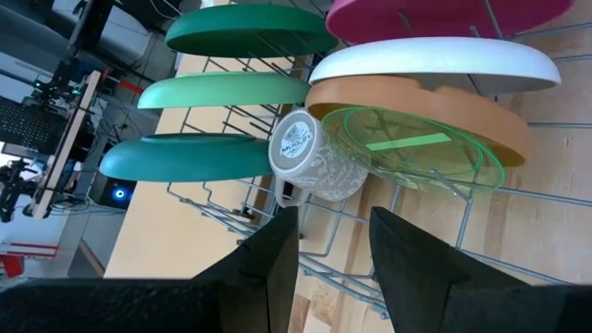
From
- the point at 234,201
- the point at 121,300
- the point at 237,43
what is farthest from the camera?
the point at 234,201

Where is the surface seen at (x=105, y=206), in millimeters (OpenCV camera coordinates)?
(-1632, 314, 2514)

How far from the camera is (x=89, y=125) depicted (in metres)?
2.827

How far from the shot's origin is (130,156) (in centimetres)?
33.7

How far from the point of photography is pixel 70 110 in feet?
8.767

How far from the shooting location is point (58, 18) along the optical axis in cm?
266.1

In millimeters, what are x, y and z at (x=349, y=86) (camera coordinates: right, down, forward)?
(36, -58, 210)

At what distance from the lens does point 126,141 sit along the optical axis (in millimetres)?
359

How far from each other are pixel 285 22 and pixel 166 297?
35.6 centimetres

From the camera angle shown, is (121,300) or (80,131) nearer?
(121,300)

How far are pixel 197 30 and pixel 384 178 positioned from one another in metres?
0.292

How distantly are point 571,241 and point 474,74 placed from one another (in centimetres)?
20.0

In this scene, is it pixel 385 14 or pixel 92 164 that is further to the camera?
pixel 92 164

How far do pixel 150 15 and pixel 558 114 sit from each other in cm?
391.9

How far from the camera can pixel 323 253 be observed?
442 mm

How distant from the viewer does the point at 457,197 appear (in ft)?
1.115

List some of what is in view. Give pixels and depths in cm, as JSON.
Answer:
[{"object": "white cup", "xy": [310, 157], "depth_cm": 32.7}]

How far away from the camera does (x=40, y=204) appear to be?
244.2 cm
